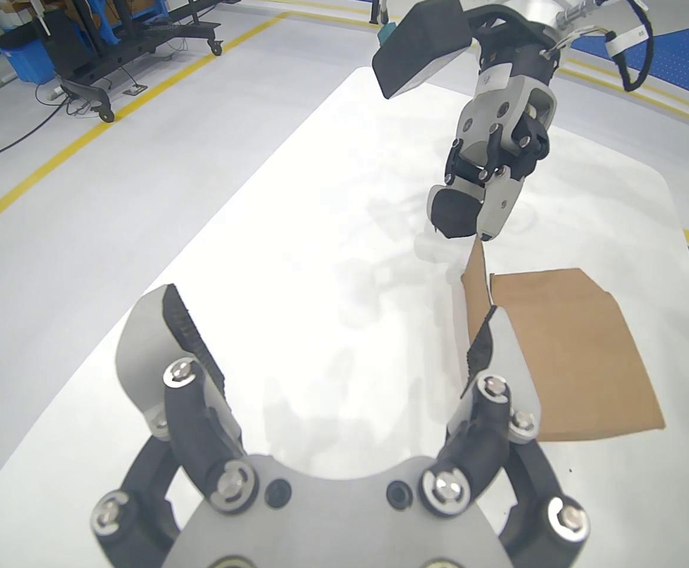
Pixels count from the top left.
**Question:** Find the distance between the spot at (141, 309) and the camera.
[a] 131mm
[b] 85mm
**Answer:** [b] 85mm

**Question:** If I drew a straight line from the spot at (220, 105) to the spot at (141, 309), how long would it be?
[a] 1959mm
[b] 3644mm
**Answer:** [a] 1959mm

**Question:** Which one is less deep in the scene, the spot at (372, 35) or the spot at (466, 370)?
[a] the spot at (466, 370)
[b] the spot at (372, 35)
**Answer:** [a] the spot at (466, 370)

**Question:** The spot at (50, 151) from the spot at (466, 370), distance?
[a] 1356mm
[b] 2135mm
**Answer:** [b] 2135mm

**Question:** Is it the case that the spot at (261, 432) is closer to the camera than the spot at (220, 105)?
[a] No
[b] Yes
**Answer:** [b] Yes

**Question:** Of the spot at (623, 454) and the spot at (50, 151), which has the smaller depth?
[a] the spot at (623, 454)
[b] the spot at (50, 151)
**Answer:** [a] the spot at (623, 454)

